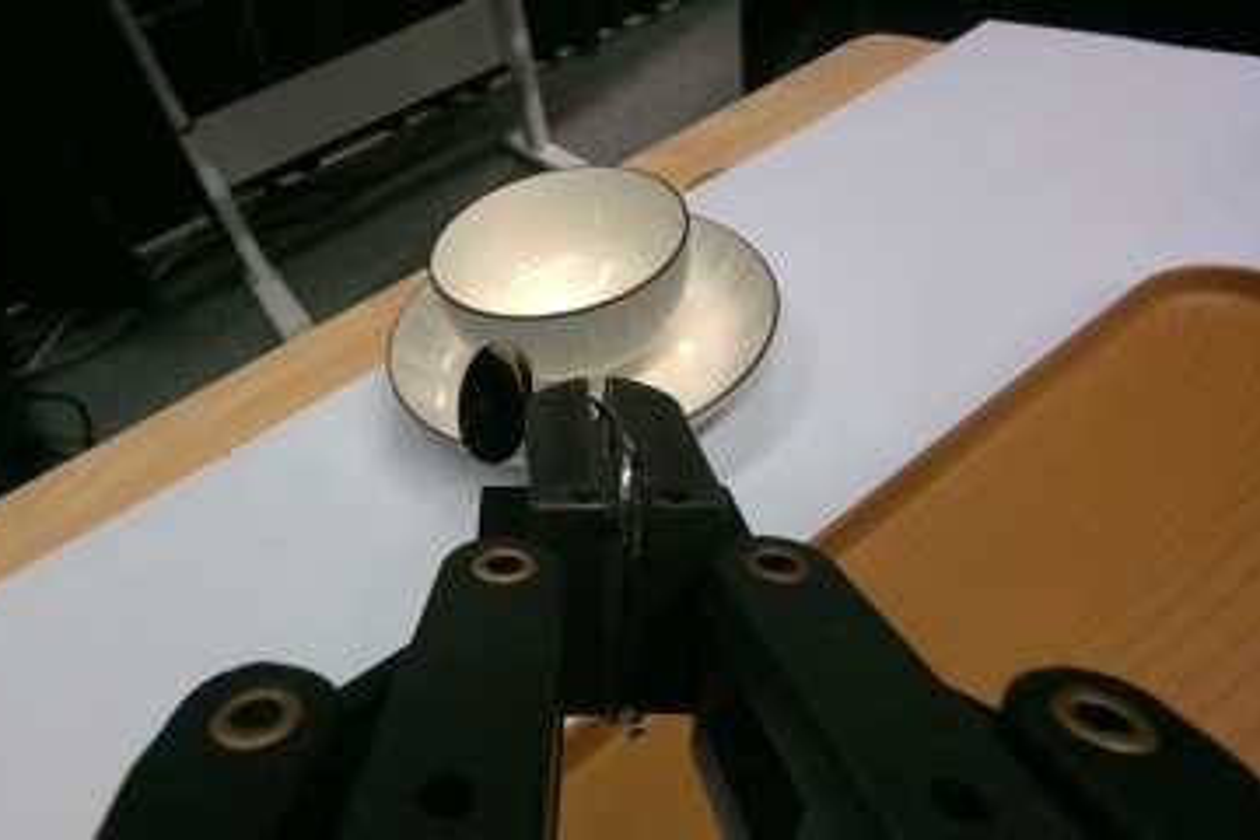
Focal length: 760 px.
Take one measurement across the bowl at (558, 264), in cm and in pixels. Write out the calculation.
True size: about 11.0 cm
Edges: (432, 274), (684, 274)
Apparent size = 684 - 432 = 252 px
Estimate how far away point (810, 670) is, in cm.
6.0
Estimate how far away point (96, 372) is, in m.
1.694
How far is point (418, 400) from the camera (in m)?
0.343
